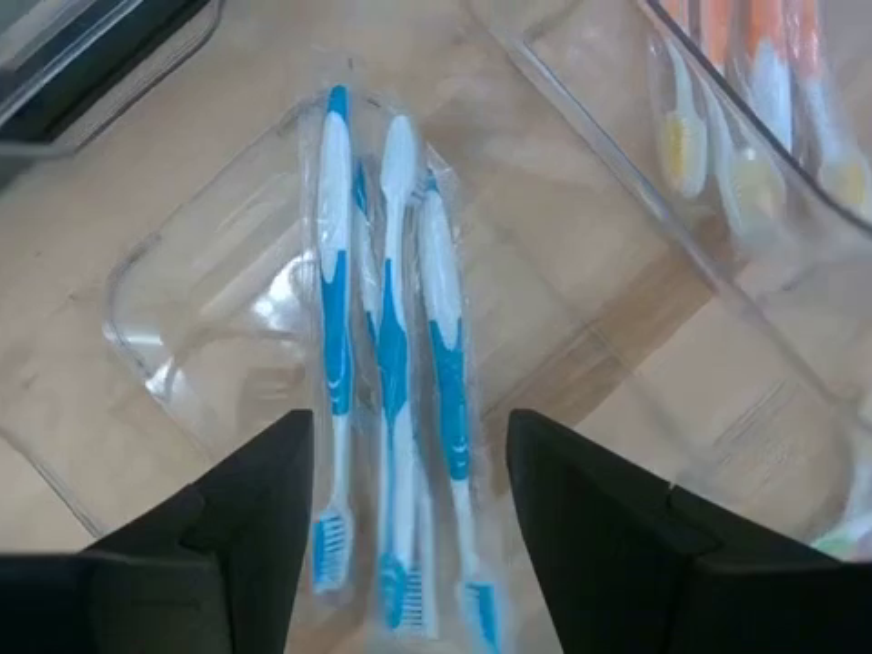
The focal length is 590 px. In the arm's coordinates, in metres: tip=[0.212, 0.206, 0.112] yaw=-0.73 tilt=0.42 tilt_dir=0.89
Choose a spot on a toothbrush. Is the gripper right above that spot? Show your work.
Toothbrush: pixel (336, 524)
Spot straight below the gripper: (403, 405)
Error right in the image: about -0.025 m
Error up in the image: about -0.044 m
Image right, in the arm's axes = (cos(yaw), sin(yaw)) = (cos(-0.73), sin(-0.73)) = (0.745, -0.667)
Image up, in the arm's axes = (-sin(yaw), cos(yaw)) = (0.667, 0.745)
Move = error right * image right + error up * image up = -0.025 * (0.745, -0.667) + (-0.044) * (0.667, 0.745) = (-0.048, -0.016) m
New position = tip + move = (0.212, 0.206) + (-0.048, -0.016) = (0.164, 0.190) m
Length of the move = sqrt((-0.048)^2 + (-0.016)^2) = 0.051 m
Lined up (within 0.02 m)? 0.051 >= 0.02, so no
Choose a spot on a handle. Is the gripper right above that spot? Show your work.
Handle: pixel (128, 42)
Spot straight below the gripper: (403, 405)
Error right in the image: about -0.107 m
Error up in the image: about 0.142 m
Image right, in the arm's axes = (cos(yaw), sin(yaw)) = (cos(-0.73), sin(-0.73)) = (0.745, -0.667)
Image up, in the arm's axes = (-sin(yaw), cos(yaw)) = (0.667, 0.745)
Move = error right * image right + error up * image up = -0.107 * (0.745, -0.667) + 0.142 * (0.667, 0.745) = (0.015, 0.177) m
New position = tip + move = (0.212, 0.206) + (0.015, 0.177) = (0.227, 0.383) m
Length of the move = sqrt(0.015^2 + 0.177^2) = 0.178 m
Lined up (within 0.02 m)? 0.178 >= 0.02, so no
